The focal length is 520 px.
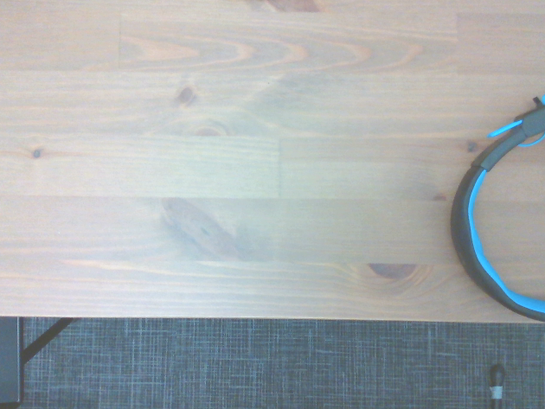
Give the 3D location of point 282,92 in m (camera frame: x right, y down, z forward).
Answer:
(0.007, -0.082, 0.380)

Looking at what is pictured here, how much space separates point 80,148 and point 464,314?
0.975ft

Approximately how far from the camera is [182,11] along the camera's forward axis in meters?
0.384

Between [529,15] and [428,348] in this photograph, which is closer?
[529,15]

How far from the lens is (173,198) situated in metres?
0.379

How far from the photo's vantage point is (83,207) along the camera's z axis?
379mm

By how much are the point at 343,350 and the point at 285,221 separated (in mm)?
832

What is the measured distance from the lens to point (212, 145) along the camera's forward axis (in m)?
0.379

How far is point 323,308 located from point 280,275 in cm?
3.8

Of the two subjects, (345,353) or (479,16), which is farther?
(345,353)

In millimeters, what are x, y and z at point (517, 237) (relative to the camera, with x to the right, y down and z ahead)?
(173, 23, 374)

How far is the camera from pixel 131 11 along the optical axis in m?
0.384

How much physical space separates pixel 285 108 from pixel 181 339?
0.872m

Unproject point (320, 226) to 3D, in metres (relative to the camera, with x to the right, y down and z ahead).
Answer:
(0.034, 0.016, 0.376)

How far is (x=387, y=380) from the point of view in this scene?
1135 mm

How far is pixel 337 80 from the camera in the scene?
0.380 metres

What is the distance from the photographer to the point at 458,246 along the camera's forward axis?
0.356m

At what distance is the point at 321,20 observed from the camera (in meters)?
0.383

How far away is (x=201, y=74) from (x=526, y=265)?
268 mm

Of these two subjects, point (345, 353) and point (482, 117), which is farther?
point (345, 353)

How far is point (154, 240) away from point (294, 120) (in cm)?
13.3
